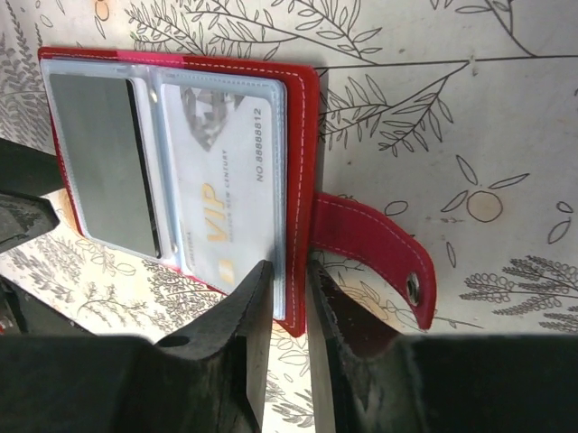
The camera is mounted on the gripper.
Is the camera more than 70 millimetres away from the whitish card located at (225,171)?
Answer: Yes.
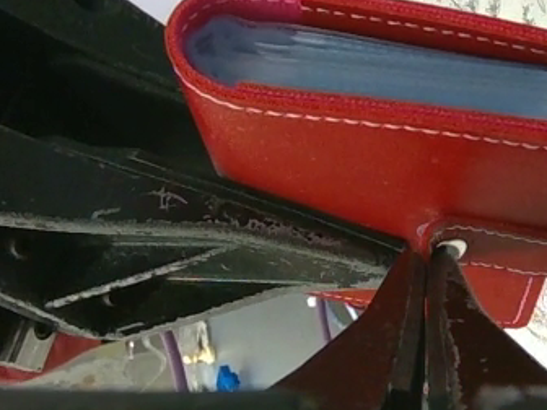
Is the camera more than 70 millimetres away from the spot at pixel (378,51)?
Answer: Yes.
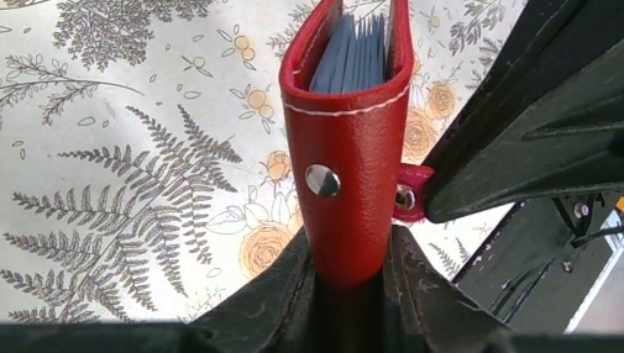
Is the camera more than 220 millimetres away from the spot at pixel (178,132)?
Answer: Yes.
